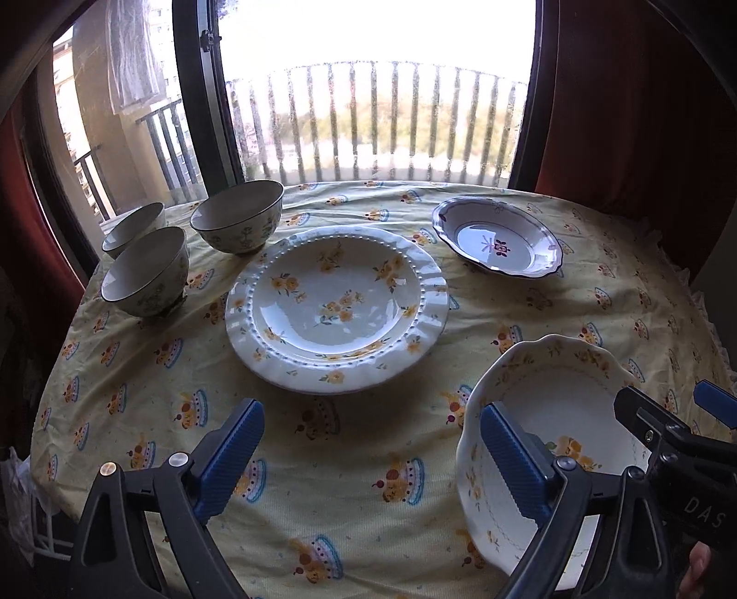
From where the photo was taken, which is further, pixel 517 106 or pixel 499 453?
pixel 517 106

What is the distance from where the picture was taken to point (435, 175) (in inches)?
24.73

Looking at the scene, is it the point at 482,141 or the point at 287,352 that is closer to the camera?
the point at 287,352

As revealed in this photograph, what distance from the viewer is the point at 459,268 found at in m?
0.313

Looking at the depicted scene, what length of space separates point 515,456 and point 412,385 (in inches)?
5.77

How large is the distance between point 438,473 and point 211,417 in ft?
0.615

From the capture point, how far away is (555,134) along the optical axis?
1.241 ft

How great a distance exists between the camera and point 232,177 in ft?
1.878

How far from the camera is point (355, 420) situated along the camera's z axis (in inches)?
8.12

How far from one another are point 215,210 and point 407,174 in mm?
481

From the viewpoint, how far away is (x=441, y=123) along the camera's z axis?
523 mm

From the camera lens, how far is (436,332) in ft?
0.710

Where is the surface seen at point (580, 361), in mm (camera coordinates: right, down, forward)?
(189, 35, 204)

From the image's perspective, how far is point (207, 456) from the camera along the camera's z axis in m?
0.071

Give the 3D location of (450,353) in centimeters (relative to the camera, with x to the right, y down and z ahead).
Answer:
(7.0, 2.8, 24.3)

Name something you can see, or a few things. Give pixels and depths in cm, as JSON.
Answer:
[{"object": "beaded plate", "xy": [336, 307], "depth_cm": 26.9}, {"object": "blue-rimmed dish", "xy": [498, 237], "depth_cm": 34.4}, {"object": "cloth", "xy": [323, 484], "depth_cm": 17.5}]

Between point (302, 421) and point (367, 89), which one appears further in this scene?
point (367, 89)

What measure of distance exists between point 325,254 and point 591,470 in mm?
339
